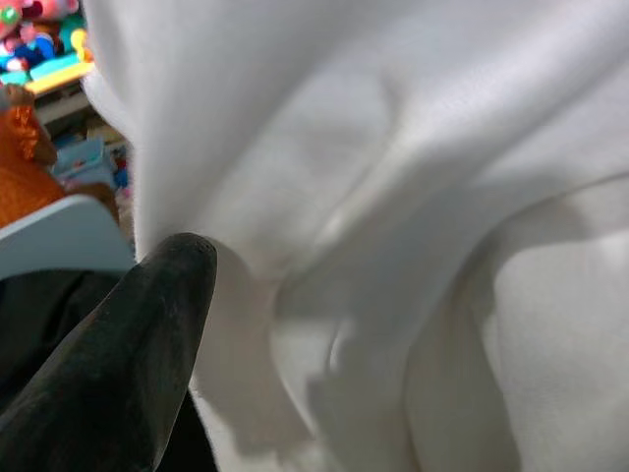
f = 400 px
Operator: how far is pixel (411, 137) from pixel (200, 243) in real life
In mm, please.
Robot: 49 mm
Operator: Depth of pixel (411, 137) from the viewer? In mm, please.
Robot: 80 mm
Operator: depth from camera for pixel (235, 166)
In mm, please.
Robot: 90 mm
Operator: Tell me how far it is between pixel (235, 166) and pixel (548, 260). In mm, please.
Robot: 71 mm
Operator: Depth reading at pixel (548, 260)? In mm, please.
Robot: 83 mm
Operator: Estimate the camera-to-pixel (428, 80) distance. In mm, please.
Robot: 76 mm
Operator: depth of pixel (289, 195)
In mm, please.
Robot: 95 mm
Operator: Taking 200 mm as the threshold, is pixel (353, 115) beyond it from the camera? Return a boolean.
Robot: false
